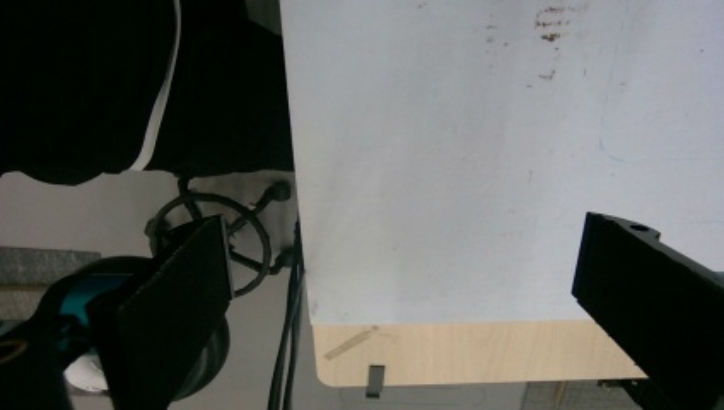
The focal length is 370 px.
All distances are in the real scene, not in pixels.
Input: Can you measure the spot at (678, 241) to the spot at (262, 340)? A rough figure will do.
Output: Straight line: 1260 millimeters.
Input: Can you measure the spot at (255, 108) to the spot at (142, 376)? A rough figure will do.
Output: Straight line: 418 millimeters.
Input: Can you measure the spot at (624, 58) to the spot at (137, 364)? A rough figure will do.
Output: Straight line: 423 millimeters.
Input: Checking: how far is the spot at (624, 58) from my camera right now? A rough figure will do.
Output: Depth: 338 millimeters.
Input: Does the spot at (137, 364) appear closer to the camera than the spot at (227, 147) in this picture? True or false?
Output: true
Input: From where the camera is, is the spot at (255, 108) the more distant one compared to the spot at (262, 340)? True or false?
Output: false
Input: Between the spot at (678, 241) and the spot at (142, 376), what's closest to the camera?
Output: I'd say the spot at (142, 376).
